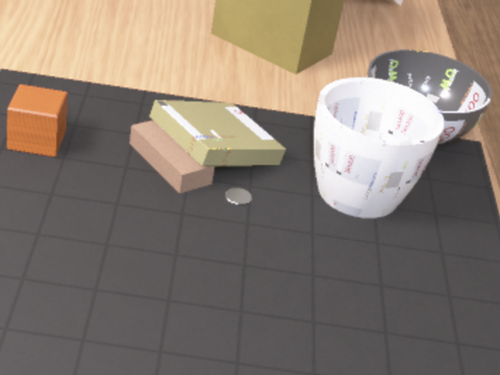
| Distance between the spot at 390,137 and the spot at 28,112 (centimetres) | 28.7 |
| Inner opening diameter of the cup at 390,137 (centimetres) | 8.6 |
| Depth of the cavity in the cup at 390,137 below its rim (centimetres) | 7.5 |
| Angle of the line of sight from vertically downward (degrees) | 56 |
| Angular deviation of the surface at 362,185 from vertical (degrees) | 12 |
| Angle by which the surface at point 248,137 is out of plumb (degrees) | 75 |
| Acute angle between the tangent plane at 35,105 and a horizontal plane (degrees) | 1 |
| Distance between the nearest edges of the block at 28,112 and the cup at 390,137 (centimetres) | 19.6 |
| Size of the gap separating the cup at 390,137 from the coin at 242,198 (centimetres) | 5.4 |
